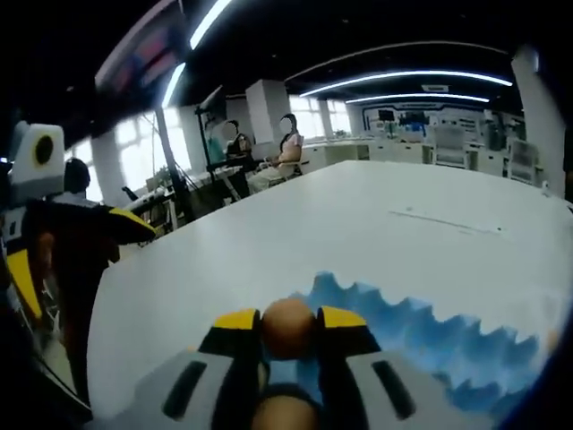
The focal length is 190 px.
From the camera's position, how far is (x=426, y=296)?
19.8cm

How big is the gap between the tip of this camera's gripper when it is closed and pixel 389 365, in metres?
0.087

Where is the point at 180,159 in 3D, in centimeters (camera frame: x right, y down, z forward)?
(-250.9, -145.4, 365.8)

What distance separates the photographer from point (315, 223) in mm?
508

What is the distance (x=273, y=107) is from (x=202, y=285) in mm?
4376

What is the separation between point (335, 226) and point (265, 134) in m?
4.028

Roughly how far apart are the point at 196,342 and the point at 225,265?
176mm

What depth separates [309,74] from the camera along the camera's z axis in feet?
9.755

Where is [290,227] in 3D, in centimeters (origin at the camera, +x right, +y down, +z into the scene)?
(0.4, 1.6, 49.6)

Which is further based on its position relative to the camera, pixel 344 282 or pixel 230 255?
pixel 230 255

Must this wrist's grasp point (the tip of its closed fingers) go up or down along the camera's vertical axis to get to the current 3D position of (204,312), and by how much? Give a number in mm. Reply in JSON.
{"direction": "down", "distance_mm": 66}

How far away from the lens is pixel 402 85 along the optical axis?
8.990 feet

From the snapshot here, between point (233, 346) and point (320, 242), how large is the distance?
34.9 centimetres

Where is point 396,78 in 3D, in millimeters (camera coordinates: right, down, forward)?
(2187, -2924, 2510)

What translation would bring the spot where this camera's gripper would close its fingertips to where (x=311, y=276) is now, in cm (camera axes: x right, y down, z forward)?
(2.4, 3.1, 16.0)

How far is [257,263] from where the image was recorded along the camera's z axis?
0.335 m

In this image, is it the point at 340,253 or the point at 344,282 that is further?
the point at 340,253

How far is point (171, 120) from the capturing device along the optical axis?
3.231m

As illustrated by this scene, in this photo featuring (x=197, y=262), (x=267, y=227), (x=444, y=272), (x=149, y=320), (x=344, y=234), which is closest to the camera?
(x=149, y=320)

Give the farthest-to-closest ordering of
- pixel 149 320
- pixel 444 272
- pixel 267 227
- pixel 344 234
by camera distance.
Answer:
pixel 267 227 > pixel 344 234 > pixel 444 272 > pixel 149 320

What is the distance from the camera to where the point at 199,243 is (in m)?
0.432

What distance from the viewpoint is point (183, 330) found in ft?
0.586

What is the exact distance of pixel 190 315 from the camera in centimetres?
20.4

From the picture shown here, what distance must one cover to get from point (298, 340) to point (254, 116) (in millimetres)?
4698

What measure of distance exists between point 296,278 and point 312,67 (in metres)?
3.846

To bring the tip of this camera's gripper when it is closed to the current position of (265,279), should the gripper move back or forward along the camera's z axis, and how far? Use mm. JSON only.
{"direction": "forward", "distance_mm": 158}

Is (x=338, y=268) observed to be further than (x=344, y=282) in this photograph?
Yes
